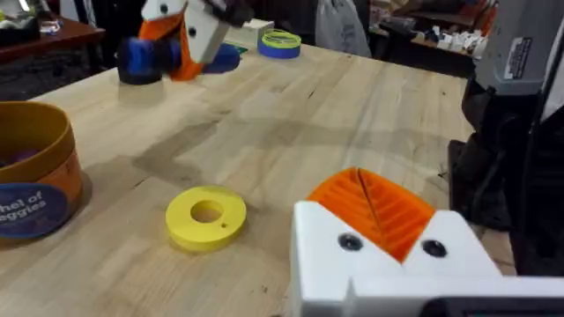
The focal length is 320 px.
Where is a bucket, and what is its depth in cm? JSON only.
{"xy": [40, 166], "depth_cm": 29.4}
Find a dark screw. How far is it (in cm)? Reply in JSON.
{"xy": [349, 242], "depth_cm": 11.8}
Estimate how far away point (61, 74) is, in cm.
288.8
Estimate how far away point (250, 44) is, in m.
0.92
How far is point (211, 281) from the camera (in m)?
0.31
